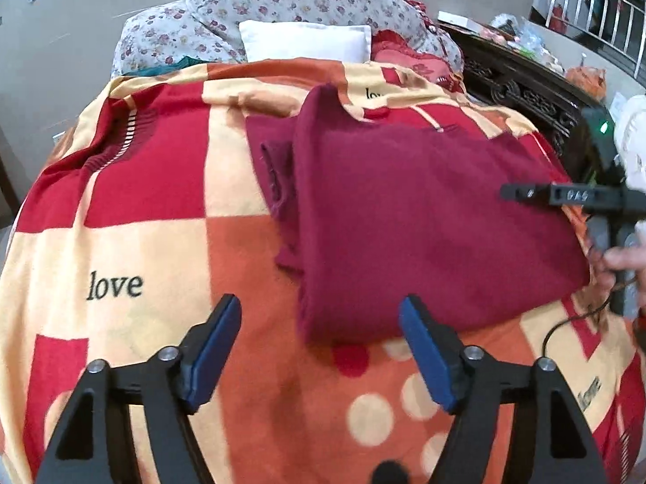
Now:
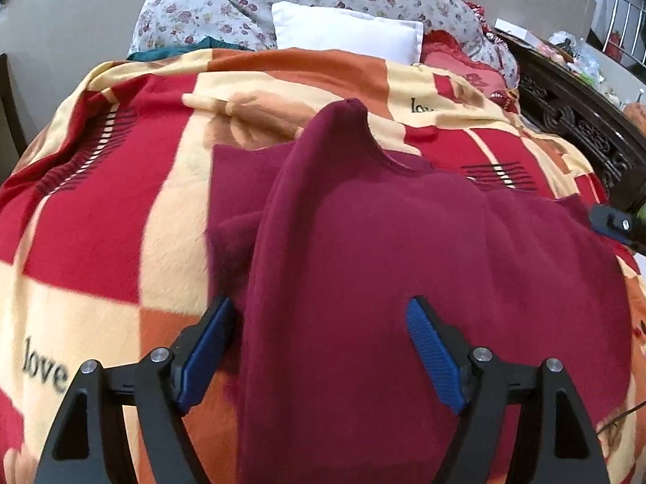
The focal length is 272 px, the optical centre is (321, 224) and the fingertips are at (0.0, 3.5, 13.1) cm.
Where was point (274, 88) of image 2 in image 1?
[265, 87]
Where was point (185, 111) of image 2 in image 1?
[202, 107]
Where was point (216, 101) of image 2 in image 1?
[229, 97]
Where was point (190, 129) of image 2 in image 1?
[213, 116]
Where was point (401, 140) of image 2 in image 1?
[362, 117]
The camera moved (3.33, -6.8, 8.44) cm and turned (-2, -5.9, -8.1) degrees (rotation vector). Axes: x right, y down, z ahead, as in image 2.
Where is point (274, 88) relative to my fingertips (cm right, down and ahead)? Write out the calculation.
Same point in image 1: (265, 87)
Lens distortion: significant, but it mostly cancels in the depth
Without the rotation = (265, 87) rotated by (2, 5.9, 8.1) degrees = (313, 72)
Shift in x = 313 − 274 = 39 px
Pixels from centre = 313 − 321 = -8 px
Depth = (focal length × move right − pixels from centre × move ahead) / shift = (272 × 3.33 − (-8) × 8.44) / 39 = (905.76 − (-67.52)) / 39 = 973.28 / 39 = 25.0 cm
Right of the camera ≈ -4.8 cm
Down from the camera ≈ -13.9 cm
From the fingertips = (right, down, depth) − fingertips = (-4.8, -13.9, 25.0) − (0.0, 3.5, 13.1) = (-4.8, -17.4, 11.9) cm
Between the fingers? no
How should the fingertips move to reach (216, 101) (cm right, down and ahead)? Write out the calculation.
Same point in image 1: (229, 97)
Lens distortion: significant, but it mostly cancels in the depth
Without the rotation = (229, 97) rotated by (2, 5.9, 8.1) degrees = (277, 79)
Shift in x = 277 − 216 = 61 px
Pixels from centre = 277 − 321 = -44 px
Depth = (focal length × move right − pixels from centre × move ahead) / shift = (272 × 3.33 − (-44) × 8.44) / 61 = (905.76 − (-371.36)) / 61 = 1277.12 / 61 = 20.9 cm
Right of the camera ≈ -9.3 cm
Down from the camera ≈ -10.8 cm
From the fingertips = (right, down, depth) − fingertips = (-9.3, -10.8, 20.9) − (0.0, 3.5, 13.1) = (-9.3, -14.3, 7.8) cm
Between the fingers? no
